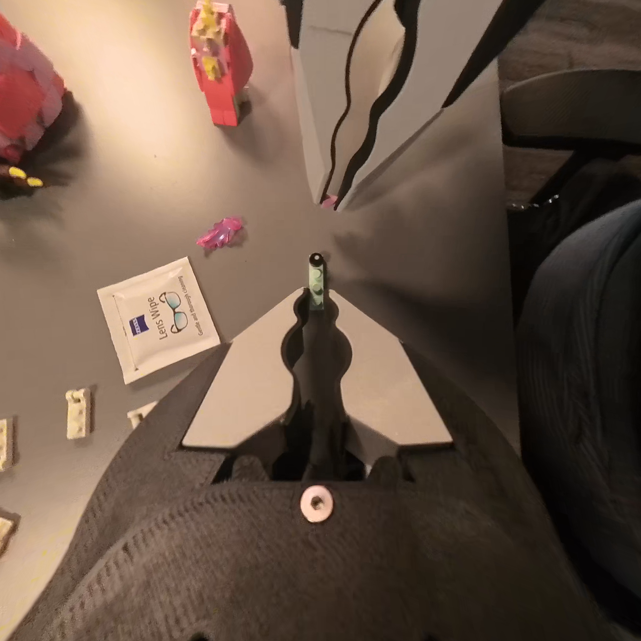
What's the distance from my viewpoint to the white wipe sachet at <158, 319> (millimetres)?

145

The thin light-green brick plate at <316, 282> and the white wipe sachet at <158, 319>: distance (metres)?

0.088

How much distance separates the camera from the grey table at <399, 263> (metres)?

0.162

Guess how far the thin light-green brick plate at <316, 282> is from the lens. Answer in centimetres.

15.1

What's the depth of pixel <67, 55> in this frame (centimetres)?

17.7

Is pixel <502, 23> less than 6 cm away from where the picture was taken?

no

